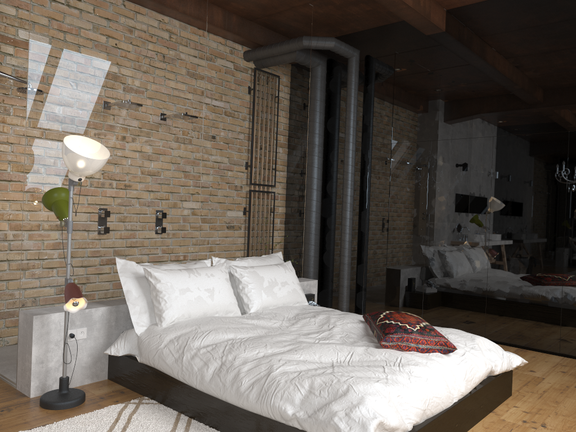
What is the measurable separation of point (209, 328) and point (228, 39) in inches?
101

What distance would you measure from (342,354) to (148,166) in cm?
205

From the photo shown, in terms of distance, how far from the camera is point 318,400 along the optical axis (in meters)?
2.28

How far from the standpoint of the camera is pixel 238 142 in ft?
14.8

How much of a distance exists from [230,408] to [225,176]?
2.27m

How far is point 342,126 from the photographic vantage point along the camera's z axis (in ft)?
19.9

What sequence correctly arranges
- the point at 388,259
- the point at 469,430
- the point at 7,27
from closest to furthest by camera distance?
the point at 469,430 < the point at 7,27 < the point at 388,259

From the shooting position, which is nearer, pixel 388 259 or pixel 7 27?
pixel 7 27

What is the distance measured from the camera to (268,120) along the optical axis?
15.7ft

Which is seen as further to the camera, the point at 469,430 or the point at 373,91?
the point at 373,91

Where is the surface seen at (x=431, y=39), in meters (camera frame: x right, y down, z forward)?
(1.53, -1.88, 5.33)

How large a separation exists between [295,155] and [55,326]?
2844 millimetres

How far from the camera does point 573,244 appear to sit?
4.42 metres

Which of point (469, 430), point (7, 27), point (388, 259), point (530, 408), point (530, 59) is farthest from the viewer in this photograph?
point (388, 259)

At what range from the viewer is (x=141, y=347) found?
3120 mm

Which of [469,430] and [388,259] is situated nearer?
[469,430]

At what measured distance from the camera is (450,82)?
518 cm

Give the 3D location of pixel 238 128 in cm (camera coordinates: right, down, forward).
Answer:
(-45, -79, 450)

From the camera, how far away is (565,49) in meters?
4.49

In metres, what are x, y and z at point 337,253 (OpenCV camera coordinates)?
(0.60, 0.45, 6.06)

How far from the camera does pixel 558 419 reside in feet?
9.80

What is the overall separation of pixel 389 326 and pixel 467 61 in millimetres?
3265

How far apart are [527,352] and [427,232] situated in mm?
1496
